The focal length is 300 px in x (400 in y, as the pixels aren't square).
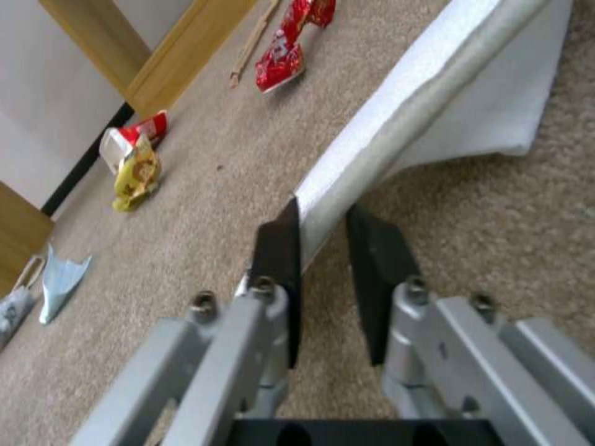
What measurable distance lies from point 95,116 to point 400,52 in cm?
147.7

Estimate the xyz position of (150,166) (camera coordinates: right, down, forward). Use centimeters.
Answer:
(-23.1, -6.7, 47.4)

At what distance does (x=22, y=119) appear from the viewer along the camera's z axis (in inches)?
49.95

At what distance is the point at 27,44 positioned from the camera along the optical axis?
46.28 inches

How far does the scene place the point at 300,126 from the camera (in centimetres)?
28.4

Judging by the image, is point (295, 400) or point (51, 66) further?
point (51, 66)

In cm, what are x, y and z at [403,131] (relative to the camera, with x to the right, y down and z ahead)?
(4.1, -2.6, 11.6)

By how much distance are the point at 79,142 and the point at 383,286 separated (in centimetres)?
163.6

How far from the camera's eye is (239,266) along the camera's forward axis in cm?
23.5

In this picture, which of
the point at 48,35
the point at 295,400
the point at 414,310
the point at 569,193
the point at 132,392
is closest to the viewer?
the point at 132,392

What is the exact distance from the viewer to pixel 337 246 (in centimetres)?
17.9

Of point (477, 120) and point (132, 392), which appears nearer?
point (132, 392)

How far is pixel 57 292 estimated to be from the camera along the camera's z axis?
0.47 m

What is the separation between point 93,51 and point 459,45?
0.84 m

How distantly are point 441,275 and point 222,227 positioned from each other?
201 millimetres

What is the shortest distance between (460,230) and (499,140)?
33 mm

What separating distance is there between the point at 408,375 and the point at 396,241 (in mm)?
33

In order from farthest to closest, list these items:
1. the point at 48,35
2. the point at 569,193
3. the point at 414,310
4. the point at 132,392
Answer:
the point at 48,35 > the point at 569,193 > the point at 414,310 > the point at 132,392

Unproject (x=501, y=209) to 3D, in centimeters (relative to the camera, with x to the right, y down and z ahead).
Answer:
(9.1, -0.4, 13.3)

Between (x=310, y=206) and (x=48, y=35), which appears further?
(x=48, y=35)

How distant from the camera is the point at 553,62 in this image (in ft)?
0.41

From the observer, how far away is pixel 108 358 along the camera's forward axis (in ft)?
0.99

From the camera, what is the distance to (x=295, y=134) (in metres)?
0.28
